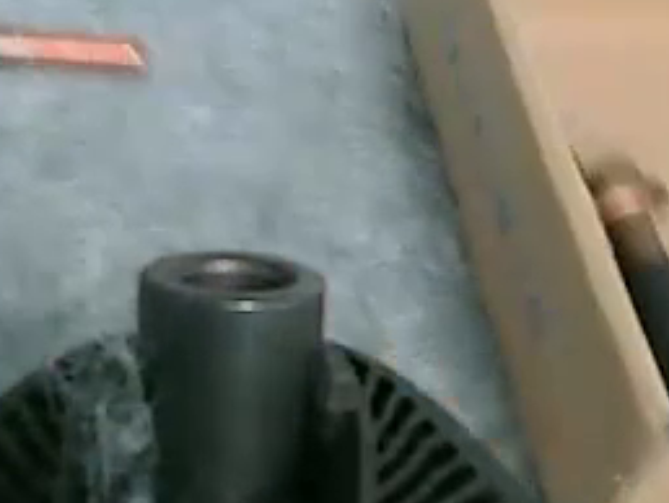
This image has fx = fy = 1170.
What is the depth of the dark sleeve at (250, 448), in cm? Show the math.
Actual span ≈ 1.6 cm
Edges: (153, 447), (316, 449)
Span in pixels = √((316 - 153)² + (449 - 447)²) = 163 px
Depth = focal length × actual span / span in pixels = 1170 × 1.6 / 163 = 11.5 cm
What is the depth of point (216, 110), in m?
0.282
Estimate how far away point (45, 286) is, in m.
0.241
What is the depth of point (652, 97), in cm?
29.7
